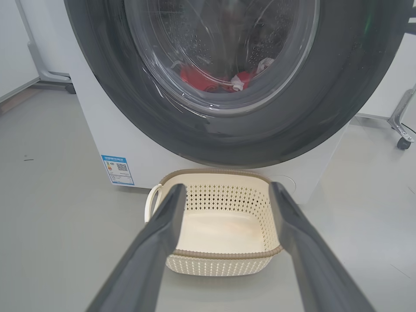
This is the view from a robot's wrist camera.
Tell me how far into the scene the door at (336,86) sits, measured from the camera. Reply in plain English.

The door at (336,86) is at a depth of 32.8cm.

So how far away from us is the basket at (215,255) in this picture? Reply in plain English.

The scene depth at the basket at (215,255) is 33.9cm.

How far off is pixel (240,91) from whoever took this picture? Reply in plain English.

From where the picture was taken, pixel (240,91) is about 42.5cm away.

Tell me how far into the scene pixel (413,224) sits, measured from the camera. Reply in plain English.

From the viewpoint of this photo, pixel (413,224) is 58.6cm away.

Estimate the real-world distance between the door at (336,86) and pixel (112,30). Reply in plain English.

Between the door at (336,86) and pixel (112,30), the distance is 37.7cm.

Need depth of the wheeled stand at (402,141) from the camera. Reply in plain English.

Looking through the camera, the wheeled stand at (402,141) is about 90.7cm away.

